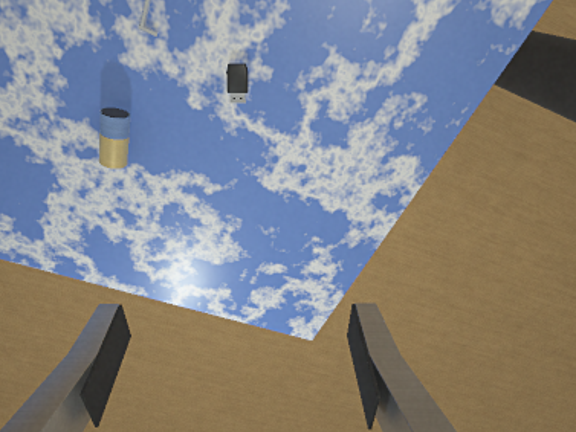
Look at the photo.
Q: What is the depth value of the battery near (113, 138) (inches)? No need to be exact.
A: 13
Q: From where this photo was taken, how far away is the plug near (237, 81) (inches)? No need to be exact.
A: 14
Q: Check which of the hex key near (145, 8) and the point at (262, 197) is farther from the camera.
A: point at (262, 197)
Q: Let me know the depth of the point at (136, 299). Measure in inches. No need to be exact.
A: 56
